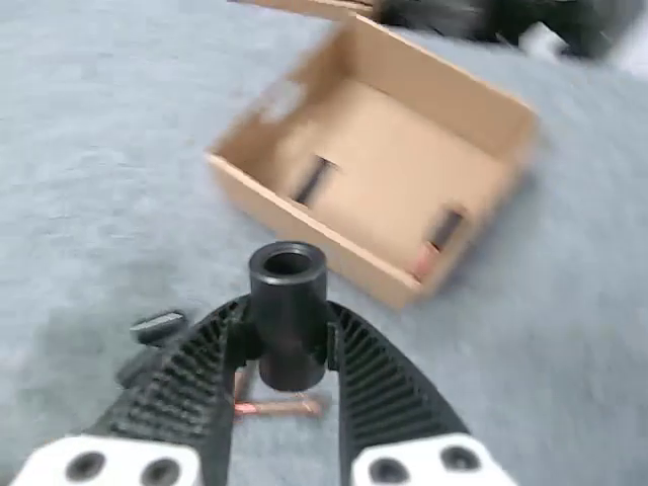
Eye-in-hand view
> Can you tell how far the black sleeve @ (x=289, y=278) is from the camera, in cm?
That's 11.2 cm.
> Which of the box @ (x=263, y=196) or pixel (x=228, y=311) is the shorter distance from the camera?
pixel (x=228, y=311)
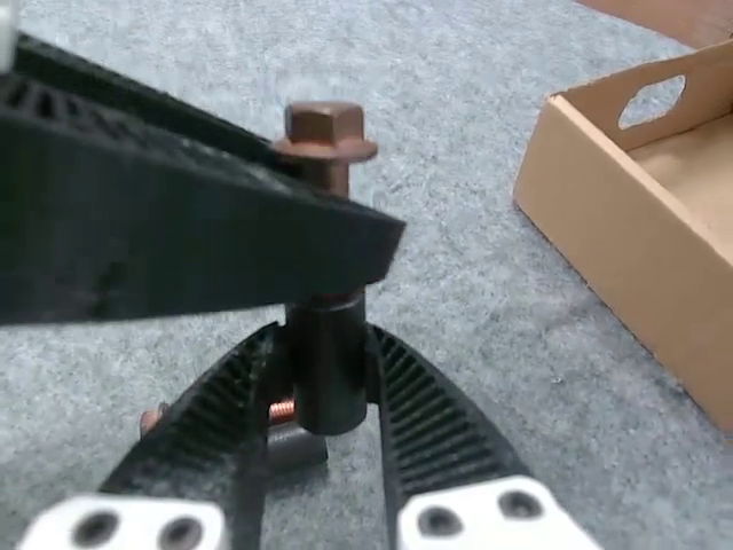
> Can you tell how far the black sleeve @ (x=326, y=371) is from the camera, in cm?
That's 12.4 cm.
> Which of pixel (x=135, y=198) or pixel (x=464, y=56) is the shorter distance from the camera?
pixel (x=135, y=198)
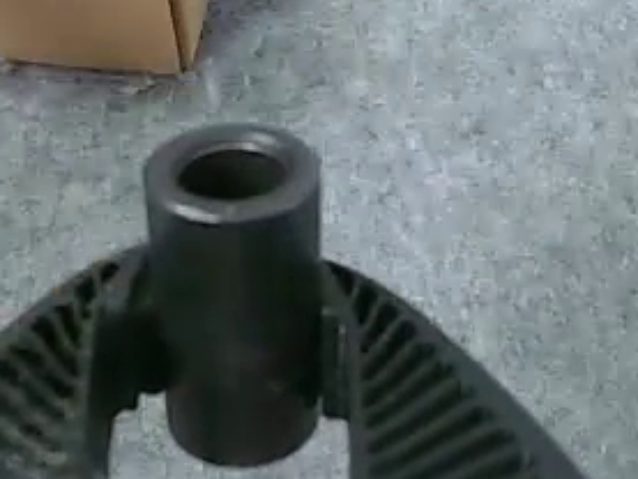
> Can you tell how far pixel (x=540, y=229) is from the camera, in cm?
That's 32.6 cm.
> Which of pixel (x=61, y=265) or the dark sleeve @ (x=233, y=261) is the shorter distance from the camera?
the dark sleeve @ (x=233, y=261)
